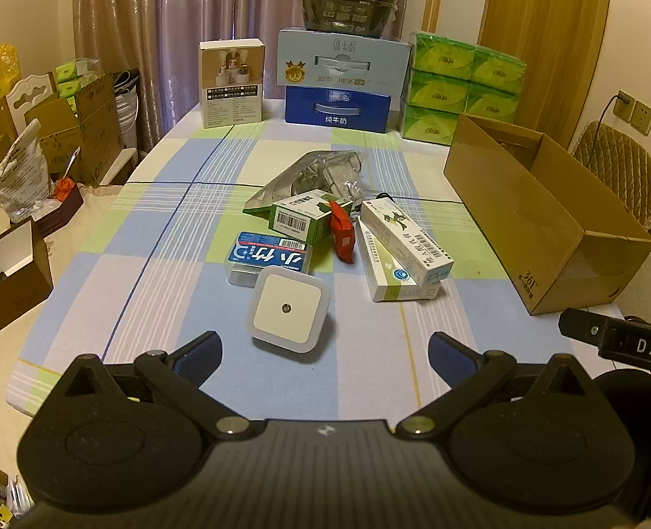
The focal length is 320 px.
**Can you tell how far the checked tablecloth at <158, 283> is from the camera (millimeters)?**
311

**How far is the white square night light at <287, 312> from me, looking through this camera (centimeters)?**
26.0

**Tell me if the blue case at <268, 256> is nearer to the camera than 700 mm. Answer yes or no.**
Yes.

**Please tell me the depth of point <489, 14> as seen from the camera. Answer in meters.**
0.570

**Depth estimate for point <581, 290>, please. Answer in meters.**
0.300

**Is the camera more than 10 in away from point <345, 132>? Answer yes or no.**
Yes.

